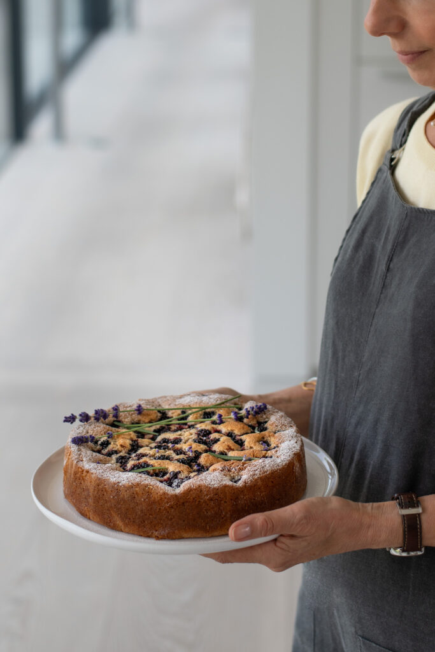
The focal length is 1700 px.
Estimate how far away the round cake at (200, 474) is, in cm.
162.4
